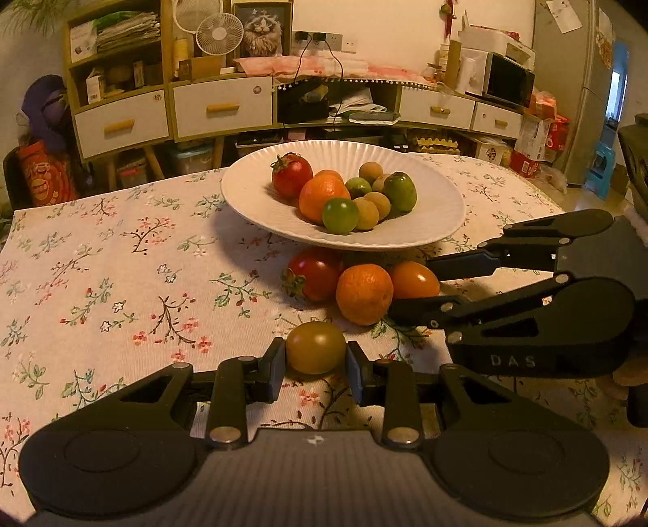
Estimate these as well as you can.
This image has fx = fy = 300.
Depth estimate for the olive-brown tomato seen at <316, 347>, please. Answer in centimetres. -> Roughly 14.3 centimetres.
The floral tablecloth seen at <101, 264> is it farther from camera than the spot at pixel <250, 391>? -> Yes
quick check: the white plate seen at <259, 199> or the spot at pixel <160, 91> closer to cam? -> Looks like the white plate seen at <259, 199>.
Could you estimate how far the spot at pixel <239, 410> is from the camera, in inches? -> 2.8 inches, roughly.
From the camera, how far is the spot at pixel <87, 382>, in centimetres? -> 13.5 centimetres or so.
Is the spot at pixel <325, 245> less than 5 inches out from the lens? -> No
